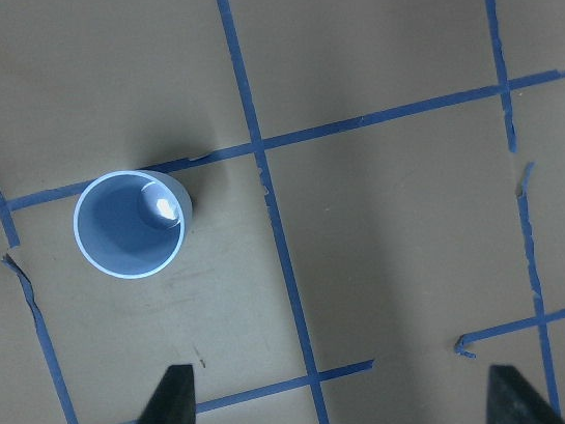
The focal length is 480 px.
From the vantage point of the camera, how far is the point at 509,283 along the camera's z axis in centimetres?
48.1

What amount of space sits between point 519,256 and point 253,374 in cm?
29.3

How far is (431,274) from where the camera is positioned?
0.476m

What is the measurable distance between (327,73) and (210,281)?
0.227m

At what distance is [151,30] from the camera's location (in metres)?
0.433

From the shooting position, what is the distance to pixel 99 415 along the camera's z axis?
48.8 centimetres

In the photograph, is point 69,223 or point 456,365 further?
point 456,365

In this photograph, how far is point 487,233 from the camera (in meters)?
0.472

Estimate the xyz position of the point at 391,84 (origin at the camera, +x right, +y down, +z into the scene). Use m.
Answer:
(0.102, -0.120, 0.446)

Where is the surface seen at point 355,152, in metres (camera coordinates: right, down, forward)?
(0.069, -0.056, 0.456)

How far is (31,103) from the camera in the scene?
43.9cm

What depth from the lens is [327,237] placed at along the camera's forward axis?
46.8cm

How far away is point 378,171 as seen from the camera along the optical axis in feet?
1.506

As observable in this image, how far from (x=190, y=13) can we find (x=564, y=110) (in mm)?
366

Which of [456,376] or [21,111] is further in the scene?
[456,376]

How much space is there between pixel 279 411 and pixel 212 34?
0.373m

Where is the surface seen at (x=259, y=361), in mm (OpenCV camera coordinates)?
(-23, 149, 485)

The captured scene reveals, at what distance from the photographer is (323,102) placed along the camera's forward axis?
44.7 centimetres

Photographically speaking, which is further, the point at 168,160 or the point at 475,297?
the point at 475,297

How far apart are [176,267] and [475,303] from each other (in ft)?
0.984

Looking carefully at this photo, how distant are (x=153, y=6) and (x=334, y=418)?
17.12 inches
